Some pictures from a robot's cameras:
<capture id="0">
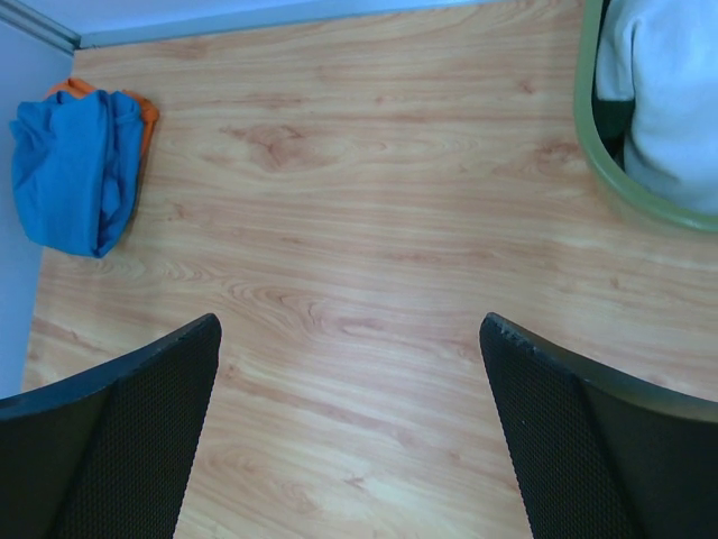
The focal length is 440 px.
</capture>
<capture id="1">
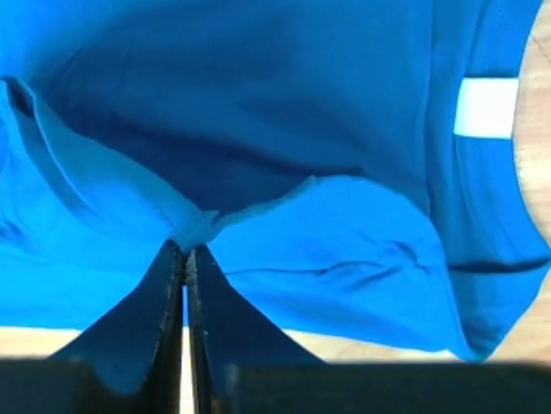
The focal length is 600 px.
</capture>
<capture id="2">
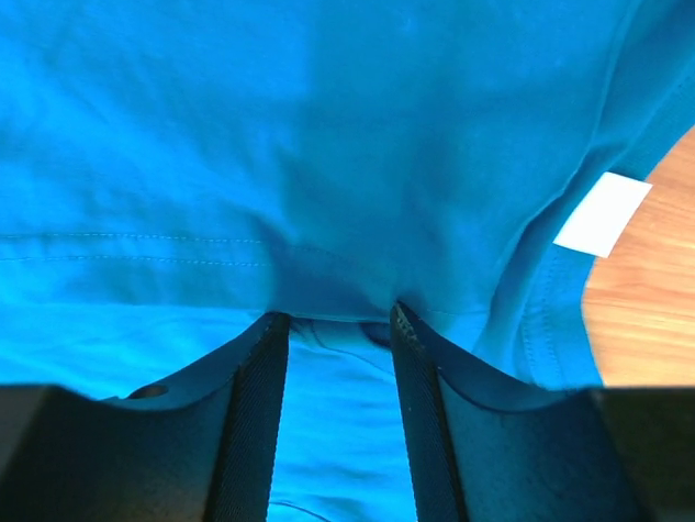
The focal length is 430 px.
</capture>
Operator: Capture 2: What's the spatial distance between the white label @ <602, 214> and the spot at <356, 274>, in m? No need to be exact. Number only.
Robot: 0.08
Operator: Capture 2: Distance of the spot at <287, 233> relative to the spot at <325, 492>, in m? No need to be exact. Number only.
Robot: 0.15
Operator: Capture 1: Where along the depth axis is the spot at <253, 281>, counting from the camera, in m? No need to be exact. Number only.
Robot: 0.30
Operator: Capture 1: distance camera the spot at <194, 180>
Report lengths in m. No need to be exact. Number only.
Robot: 0.28
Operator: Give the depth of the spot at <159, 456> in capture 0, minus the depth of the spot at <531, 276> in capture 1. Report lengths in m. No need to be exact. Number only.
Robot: -0.19
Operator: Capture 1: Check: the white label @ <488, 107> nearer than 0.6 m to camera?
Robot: yes
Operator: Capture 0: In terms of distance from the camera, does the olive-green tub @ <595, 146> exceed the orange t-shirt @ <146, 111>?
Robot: no
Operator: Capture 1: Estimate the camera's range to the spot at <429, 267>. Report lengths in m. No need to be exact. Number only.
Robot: 0.28
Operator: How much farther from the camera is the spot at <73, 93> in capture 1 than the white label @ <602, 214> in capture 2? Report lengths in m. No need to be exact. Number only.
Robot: 0.14
